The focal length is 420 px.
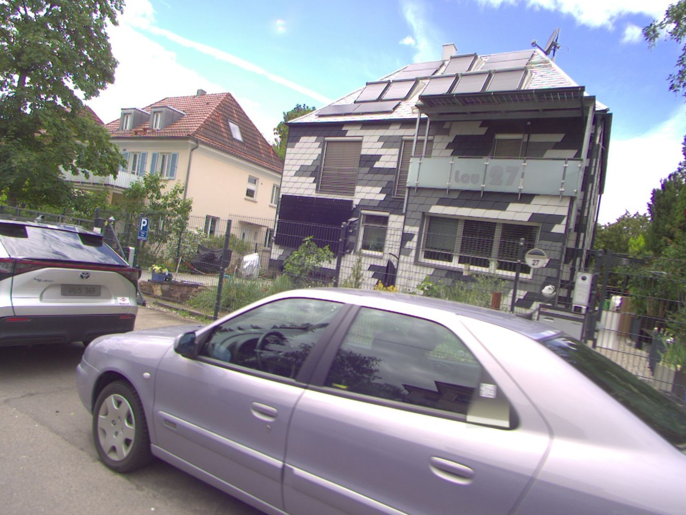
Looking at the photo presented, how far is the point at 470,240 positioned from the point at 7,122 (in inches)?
681

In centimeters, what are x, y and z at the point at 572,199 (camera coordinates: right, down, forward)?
(620, -151, 1166)

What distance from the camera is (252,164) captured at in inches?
1017

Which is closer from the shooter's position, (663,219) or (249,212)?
(663,219)

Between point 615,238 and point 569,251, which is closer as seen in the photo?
point 569,251

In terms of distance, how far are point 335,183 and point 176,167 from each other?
10.2m

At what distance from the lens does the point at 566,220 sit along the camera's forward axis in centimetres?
1165

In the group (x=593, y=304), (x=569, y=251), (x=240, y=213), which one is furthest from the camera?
(x=240, y=213)

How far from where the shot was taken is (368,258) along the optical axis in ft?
52.8

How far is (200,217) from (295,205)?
816 centimetres

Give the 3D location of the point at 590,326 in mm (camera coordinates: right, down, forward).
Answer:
(2702, 729, 4684)

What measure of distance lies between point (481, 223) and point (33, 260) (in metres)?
11.7

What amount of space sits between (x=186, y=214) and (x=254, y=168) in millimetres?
8248

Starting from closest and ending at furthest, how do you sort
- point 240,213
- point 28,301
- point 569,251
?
1. point 28,301
2. point 569,251
3. point 240,213

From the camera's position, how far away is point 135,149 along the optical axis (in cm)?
2461

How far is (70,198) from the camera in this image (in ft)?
57.1

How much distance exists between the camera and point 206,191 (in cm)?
2360

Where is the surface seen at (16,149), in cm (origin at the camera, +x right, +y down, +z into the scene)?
(-1146, -361, 1461)

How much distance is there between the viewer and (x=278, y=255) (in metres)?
18.3

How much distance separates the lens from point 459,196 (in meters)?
13.2

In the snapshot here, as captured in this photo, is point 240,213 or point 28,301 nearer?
point 28,301

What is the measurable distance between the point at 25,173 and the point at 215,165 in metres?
9.98

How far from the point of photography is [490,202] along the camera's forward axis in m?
12.7
